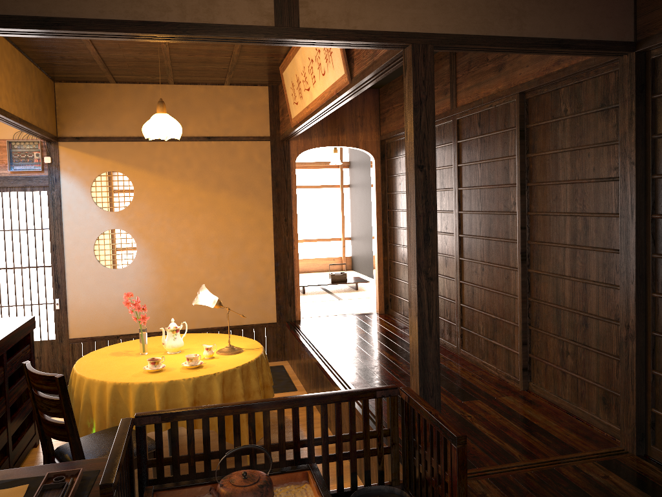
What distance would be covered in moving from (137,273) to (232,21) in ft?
13.8

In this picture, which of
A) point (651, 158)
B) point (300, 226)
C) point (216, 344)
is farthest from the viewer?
point (300, 226)

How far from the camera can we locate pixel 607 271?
3.14 m

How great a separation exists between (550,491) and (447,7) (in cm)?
221

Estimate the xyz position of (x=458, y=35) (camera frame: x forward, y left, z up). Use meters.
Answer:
(2.56, -0.57, 0.87)

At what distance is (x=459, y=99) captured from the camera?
462 cm

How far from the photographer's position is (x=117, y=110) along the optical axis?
5.88 metres

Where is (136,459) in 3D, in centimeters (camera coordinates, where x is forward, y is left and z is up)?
(309, 105, -122)

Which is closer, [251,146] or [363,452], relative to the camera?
[363,452]

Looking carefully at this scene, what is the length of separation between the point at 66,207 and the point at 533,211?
4506 millimetres

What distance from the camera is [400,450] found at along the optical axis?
119 inches

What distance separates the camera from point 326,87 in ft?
13.1

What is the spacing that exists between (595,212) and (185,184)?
419 centimetres

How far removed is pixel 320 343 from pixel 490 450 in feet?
8.39

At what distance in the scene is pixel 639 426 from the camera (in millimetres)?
2883

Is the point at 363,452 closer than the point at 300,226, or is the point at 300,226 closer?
the point at 363,452

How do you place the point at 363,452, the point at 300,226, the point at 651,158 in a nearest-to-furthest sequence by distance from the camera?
the point at 363,452 → the point at 651,158 → the point at 300,226

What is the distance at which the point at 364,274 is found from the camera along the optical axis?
10.1 metres

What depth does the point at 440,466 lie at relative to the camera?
2150 mm

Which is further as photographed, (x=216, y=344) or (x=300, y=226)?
(x=300, y=226)

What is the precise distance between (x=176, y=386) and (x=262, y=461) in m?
0.88

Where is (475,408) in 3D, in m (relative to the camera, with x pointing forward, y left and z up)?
(3.59, -0.90, -1.11)

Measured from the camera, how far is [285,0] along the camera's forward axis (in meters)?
2.37
